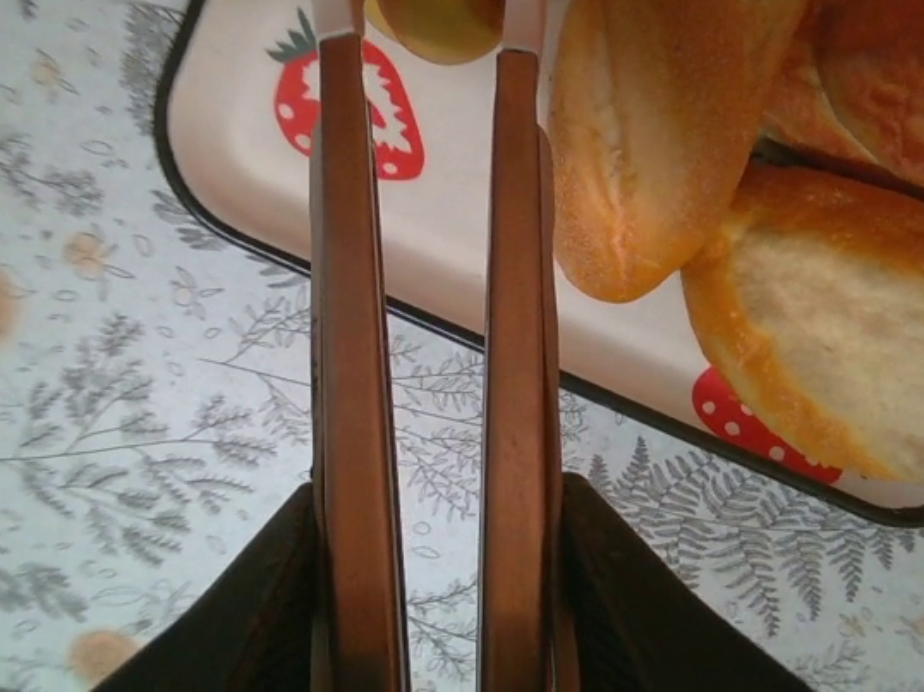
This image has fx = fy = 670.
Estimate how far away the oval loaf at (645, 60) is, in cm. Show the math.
True size ≈ 6.5 cm
Endpoints: (561, 33), (767, 99)
Size in the image = √((767 - 561)² + (99 - 33)²) = 216 px
Depth = focal length · true size / size in the image = 670 · 6.5 / 216 = 20.2 cm
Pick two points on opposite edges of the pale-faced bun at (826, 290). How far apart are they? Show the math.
True size ≈ 9.9 cm
Endpoints: (826, 176), (826, 466)
Size in the image = 466 - 176 = 290 px
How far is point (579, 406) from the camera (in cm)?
26.8
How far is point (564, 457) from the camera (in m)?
0.271
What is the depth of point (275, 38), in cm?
23.5
